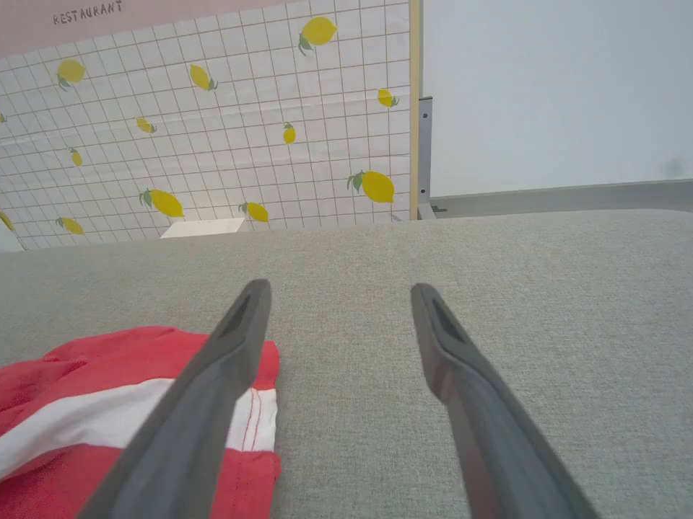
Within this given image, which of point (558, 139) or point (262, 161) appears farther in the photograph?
point (558, 139)

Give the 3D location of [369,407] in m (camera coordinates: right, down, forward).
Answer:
(0.014, 0.092, 0.221)

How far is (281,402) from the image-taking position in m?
0.229

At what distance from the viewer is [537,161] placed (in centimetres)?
102.7

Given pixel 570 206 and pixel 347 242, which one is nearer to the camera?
pixel 347 242

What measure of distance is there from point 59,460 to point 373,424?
6.77 inches

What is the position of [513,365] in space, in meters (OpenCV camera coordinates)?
(0.108, 0.069, 0.236)

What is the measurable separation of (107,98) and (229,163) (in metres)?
0.328

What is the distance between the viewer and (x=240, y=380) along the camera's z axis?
8.0 cm

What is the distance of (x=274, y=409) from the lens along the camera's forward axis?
206mm

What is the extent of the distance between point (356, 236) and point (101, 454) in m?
0.300

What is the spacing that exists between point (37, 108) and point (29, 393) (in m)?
0.984

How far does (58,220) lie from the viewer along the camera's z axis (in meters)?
1.044

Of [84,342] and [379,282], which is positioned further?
[379,282]

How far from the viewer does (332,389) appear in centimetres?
23.4

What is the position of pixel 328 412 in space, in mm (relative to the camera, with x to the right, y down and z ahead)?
(-12, 95, 221)

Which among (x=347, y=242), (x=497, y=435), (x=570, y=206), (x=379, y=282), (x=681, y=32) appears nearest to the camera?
(x=497, y=435)

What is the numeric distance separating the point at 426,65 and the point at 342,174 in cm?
34.9

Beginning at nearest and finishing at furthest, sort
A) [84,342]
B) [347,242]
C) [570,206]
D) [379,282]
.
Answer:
[84,342]
[379,282]
[347,242]
[570,206]

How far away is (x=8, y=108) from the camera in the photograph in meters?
0.848

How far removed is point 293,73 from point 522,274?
0.689 m

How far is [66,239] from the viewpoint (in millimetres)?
1087

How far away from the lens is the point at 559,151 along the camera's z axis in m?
1.007
